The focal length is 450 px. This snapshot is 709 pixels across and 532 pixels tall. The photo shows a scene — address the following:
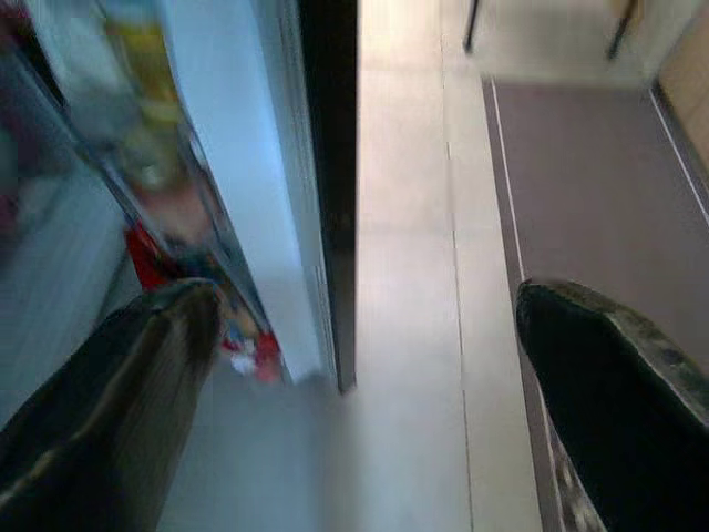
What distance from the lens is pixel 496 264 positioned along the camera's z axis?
35.91 inches

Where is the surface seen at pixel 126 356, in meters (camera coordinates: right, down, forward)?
(-0.033, 0.014, 0.065)

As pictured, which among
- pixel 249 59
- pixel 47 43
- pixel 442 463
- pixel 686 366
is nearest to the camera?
pixel 686 366

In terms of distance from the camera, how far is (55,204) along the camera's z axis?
2.866 feet

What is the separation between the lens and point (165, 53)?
0.918 ft

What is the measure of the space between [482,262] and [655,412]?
34.81 inches

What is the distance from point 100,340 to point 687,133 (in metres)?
1.314

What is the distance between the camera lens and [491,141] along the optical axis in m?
1.075

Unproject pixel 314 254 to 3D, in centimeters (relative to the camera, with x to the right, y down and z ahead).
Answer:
(-3.3, -0.4, 39.7)

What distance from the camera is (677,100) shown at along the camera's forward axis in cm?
111.4

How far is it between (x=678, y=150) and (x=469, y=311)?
652 mm

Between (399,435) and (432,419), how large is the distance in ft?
0.212

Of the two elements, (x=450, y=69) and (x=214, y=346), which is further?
(x=450, y=69)

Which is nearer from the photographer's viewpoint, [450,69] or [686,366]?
[686,366]

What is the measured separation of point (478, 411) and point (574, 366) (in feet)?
2.526

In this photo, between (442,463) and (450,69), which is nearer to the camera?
(442,463)

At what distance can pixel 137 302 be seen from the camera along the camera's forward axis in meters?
0.078

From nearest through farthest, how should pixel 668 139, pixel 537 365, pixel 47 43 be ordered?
pixel 537 365 < pixel 47 43 < pixel 668 139

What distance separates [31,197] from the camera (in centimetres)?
83.2

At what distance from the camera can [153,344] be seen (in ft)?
0.227

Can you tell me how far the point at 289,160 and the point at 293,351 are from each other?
0.405 m

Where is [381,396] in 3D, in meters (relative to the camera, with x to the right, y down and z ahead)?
(0.054, 0.247, 0.808)

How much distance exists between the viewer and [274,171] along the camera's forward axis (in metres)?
0.323
